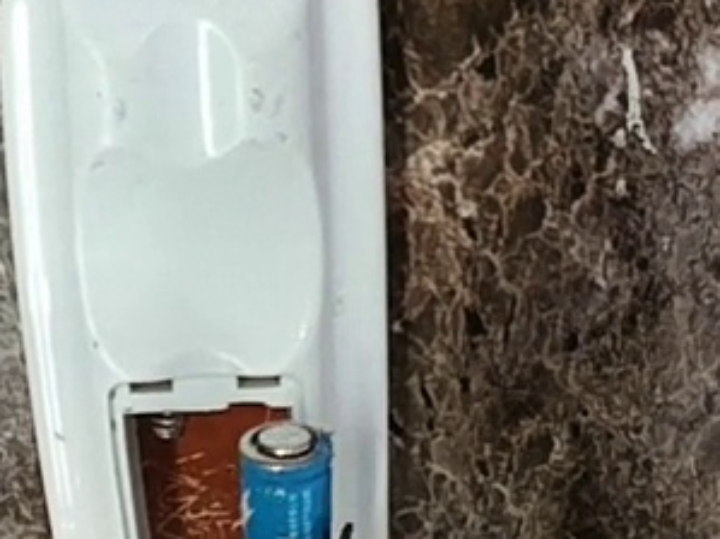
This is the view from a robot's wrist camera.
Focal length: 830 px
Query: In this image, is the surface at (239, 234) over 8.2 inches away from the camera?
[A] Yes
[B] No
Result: [B] No
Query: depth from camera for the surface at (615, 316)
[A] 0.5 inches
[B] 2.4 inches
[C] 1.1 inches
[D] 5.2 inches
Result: [D] 5.2 inches
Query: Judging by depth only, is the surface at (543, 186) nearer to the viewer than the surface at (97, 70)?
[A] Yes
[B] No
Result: [B] No
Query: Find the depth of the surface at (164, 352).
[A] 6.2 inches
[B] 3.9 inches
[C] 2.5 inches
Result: [B] 3.9 inches
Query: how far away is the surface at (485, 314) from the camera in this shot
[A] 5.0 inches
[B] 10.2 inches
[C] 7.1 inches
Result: [A] 5.0 inches
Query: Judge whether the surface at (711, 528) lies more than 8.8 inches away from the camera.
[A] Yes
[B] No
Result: [B] No
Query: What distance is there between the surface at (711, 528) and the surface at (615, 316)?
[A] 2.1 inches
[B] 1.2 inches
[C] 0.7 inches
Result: [A] 2.1 inches
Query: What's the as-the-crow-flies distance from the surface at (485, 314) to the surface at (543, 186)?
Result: 0.8 inches.
